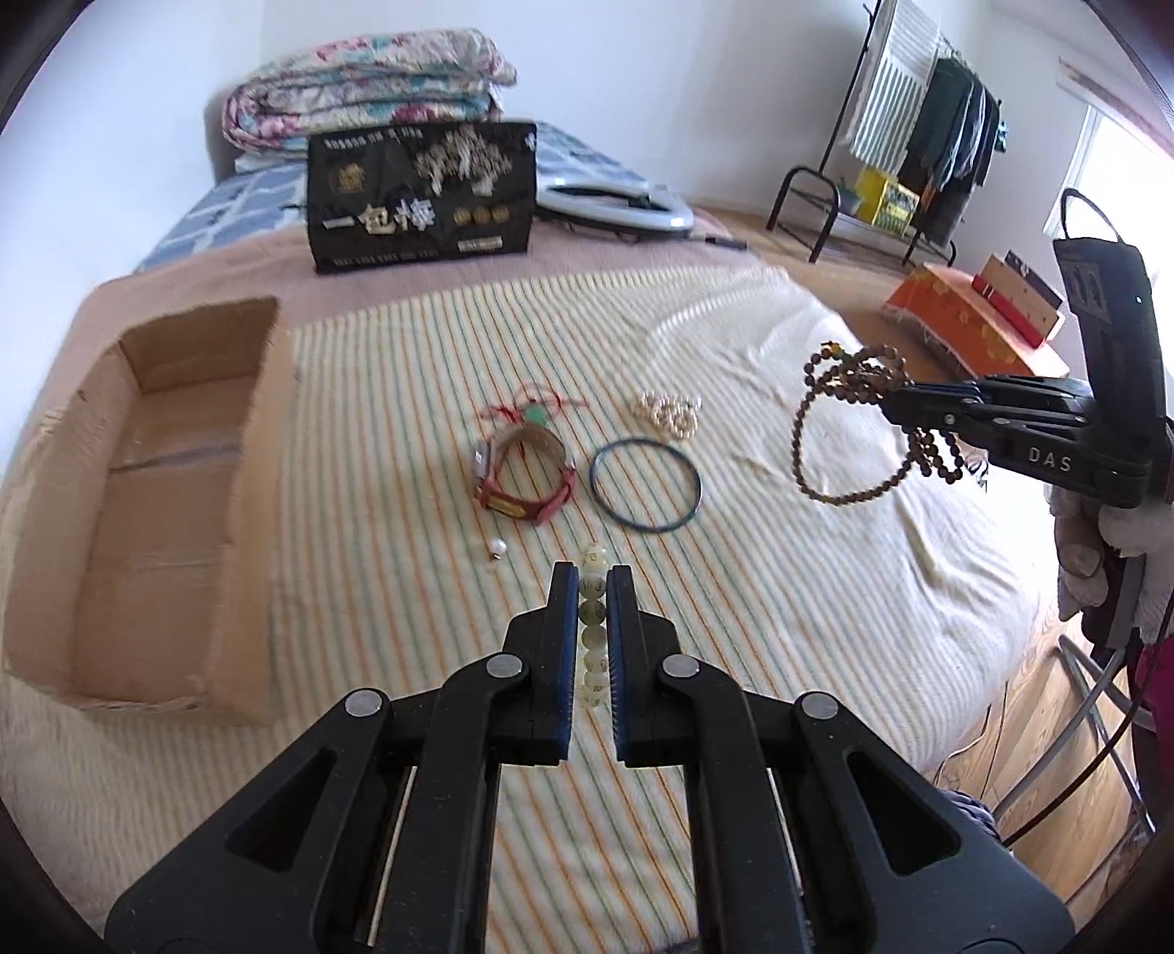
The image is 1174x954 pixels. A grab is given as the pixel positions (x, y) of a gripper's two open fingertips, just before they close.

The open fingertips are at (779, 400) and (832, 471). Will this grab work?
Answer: Yes

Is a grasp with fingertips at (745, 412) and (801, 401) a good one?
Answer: No

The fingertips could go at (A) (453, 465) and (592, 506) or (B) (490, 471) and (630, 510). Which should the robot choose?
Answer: A

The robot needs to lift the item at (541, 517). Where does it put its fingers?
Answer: [[457, 466], [588, 481]]

